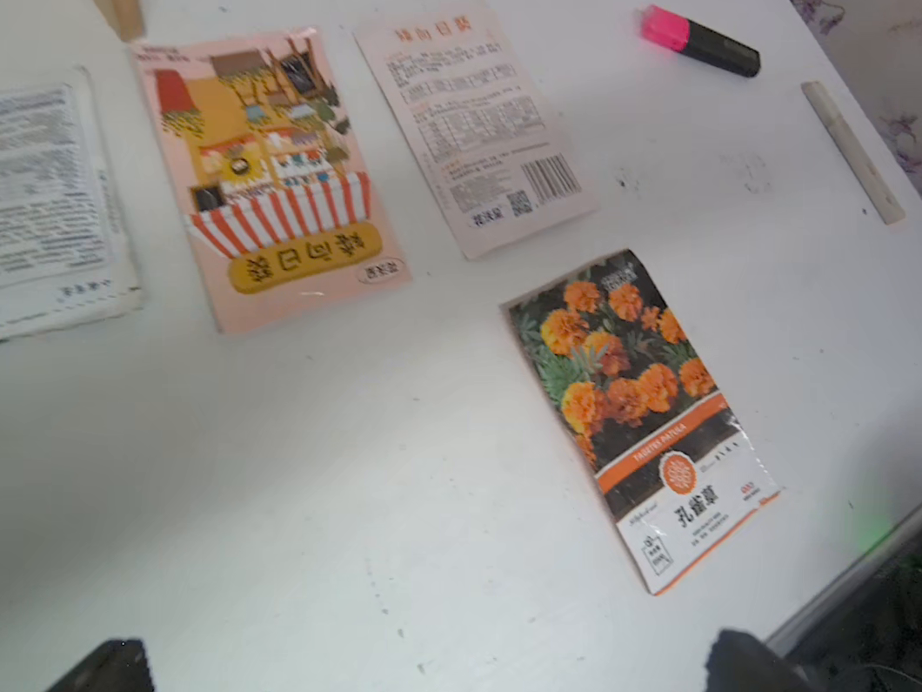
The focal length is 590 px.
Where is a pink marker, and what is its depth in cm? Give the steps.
Pixel: (699, 43)
Opposite edges: (640, 18), (760, 67)
Apparent span = sqrt((760 - 640)^2 + (67 - 18)^2) = 130 px
Physical span: about 11.0 cm
Depth = focal length * physical span / apparent span = 590 * 11.0 / 130 = 49.9 cm
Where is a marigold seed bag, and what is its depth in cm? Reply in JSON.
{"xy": [636, 413], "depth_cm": 36.3}
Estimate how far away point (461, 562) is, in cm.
30.8
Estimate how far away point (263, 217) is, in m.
0.336
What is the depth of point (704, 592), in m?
0.339
